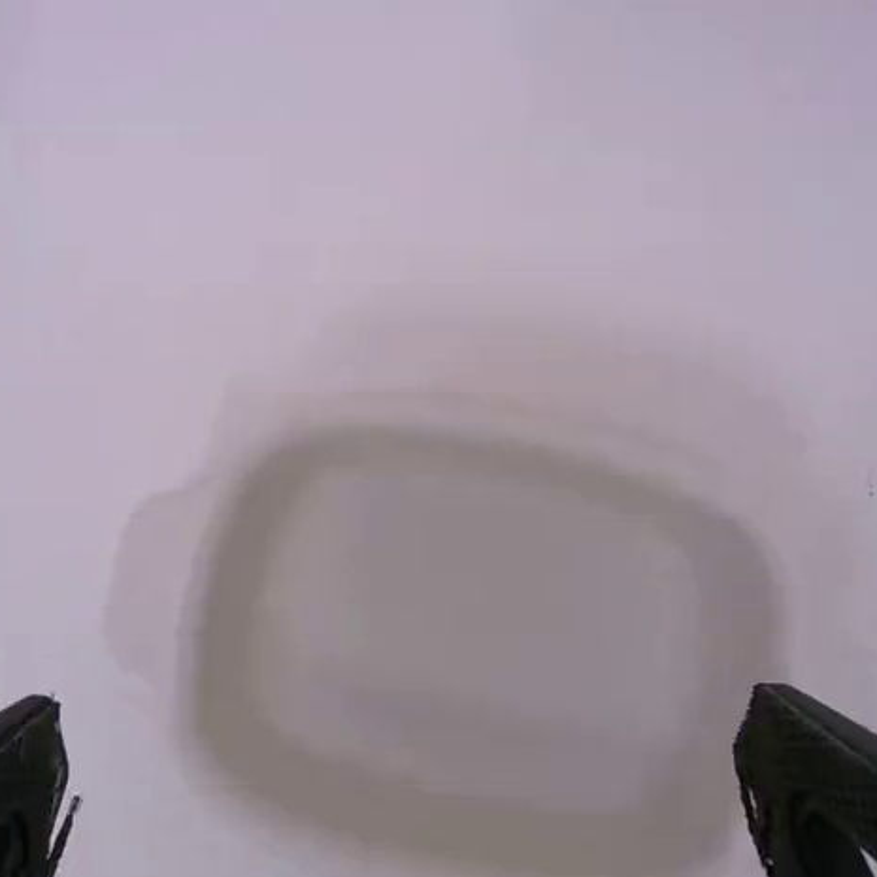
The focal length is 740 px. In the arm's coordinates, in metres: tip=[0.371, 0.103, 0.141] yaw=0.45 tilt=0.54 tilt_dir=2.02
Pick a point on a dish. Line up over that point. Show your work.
Dish: pixel (457, 621)
Spot straight below the gripper: (409, 601)
Offset right in the picture ≈ 0.018 m
Offset up in the picture ≈ -0.007 m
Picture right, in the arm's axes = (cos(yaw), sin(yaw)) = (cos(0.45), sin(0.45)) = (0.900, 0.435)
Picture up, in the arm's axes = (-sin(yaw), cos(yaw)) = (-0.435, 0.900)
Move = offset right × picture right + offset up × picture up = 0.018 × (0.900, 0.435) + (-0.007) × (-0.435, 0.900) = (0.019, 0.002) m
New position = tip + move = (0.371, 0.103) + (0.019, 0.002) = (0.390, 0.105) m
Distance to move = √(0.019² + 0.002²) = 0.019 m
Already lined up (within 0.02 m)? 0.019 < 0.02, so yes
